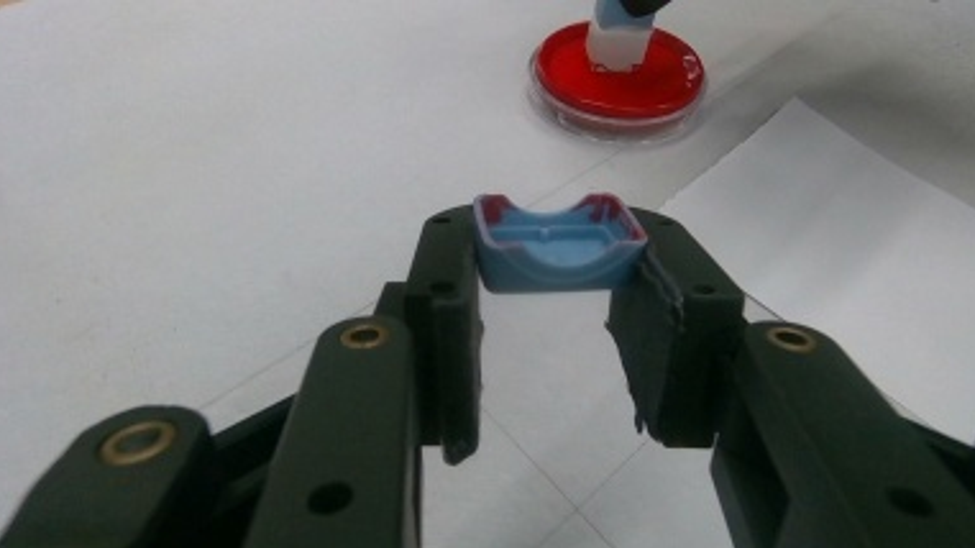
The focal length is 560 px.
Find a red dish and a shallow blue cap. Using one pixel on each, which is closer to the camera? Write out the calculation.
Red dish: at (620, 80), depth ≈ 24.7 cm
Shallow blue cap: at (556, 241), depth ≈ 10.4 cm
Comparison: 10.4 < 24.7
Closer: shallow blue cap
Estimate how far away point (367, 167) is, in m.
0.226
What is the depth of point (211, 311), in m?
0.182
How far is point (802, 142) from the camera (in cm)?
24.0
